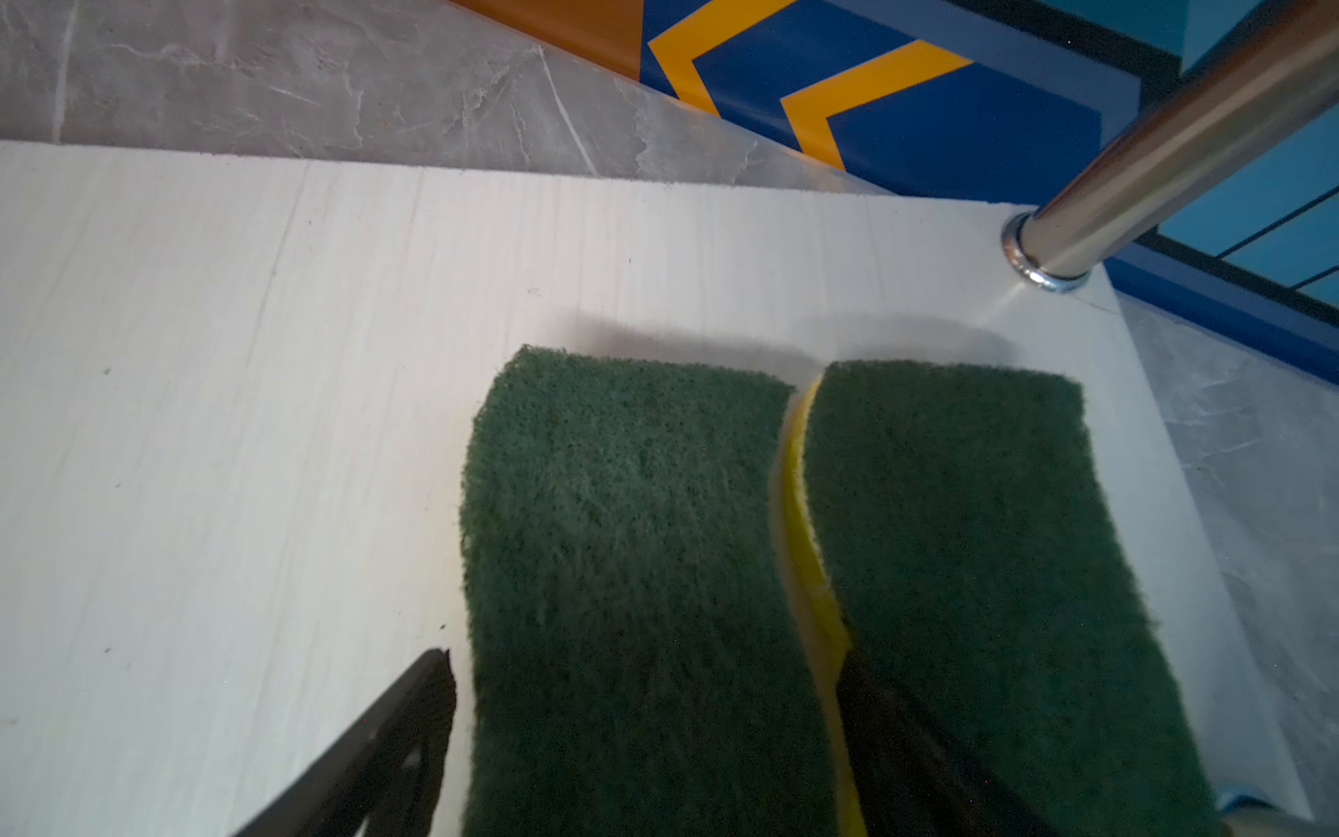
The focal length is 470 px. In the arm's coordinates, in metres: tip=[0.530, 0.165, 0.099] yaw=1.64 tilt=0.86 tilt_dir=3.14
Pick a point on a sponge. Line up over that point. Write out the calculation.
Sponge: at (648, 722)
Going straight down, the gripper lands at: (659, 678)
Gap right in the picture ≈ -0.002 m
Gap up in the picture ≈ -0.006 m
Picture right, in the arm's axes = (cos(yaw), sin(yaw)) = (cos(1.64), sin(1.64)) = (-0.069, 0.998)
Picture up, in the arm's axes = (-sin(yaw), cos(yaw)) = (-0.998, -0.069)
Move = gap right * picture right + gap up * picture up = -0.002 * (-0.069, 0.998) + (-0.006) * (-0.998, -0.069) = (0.006, -0.002) m
Target = tip + move = (0.530, 0.165) + (0.006, -0.002) = (0.536, 0.163) m
Distance to move = sqrt(0.006^2 + (-0.002)^2) = 0.006 m
Already lined up (within 0.02 m)? 0.006 < 0.02, so yes
